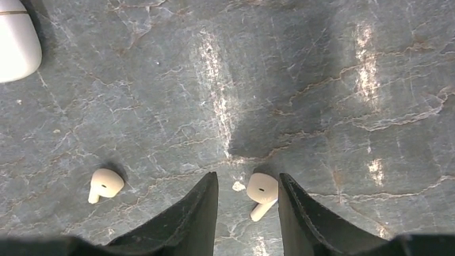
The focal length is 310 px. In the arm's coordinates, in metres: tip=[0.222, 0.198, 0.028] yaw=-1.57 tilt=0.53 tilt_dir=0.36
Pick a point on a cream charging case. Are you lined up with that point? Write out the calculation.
Cream charging case: pixel (20, 45)
Where the gripper would land: (255, 163)
Error right in the image ≈ -0.110 m
Error up in the image ≈ 0.061 m
Image right, in the arm's axes = (cos(yaw), sin(yaw)) = (cos(-1.57), sin(-1.57)) = (0.001, -1.000)
Image up, in the arm's axes = (-sin(yaw), cos(yaw)) = (1.000, 0.001)
Move = error right × image right + error up × image up = -0.110 × (0.001, -1.000) + 0.061 × (1.000, 0.001) = (0.061, 0.110) m
New position = tip + move = (0.222, 0.198) + (0.061, 0.110) = (0.283, 0.308) m
Distance to move = √(0.061² + 0.110²) = 0.126 m
Lined up (within 0.02 m)? 0.126 ≥ 0.02, so no
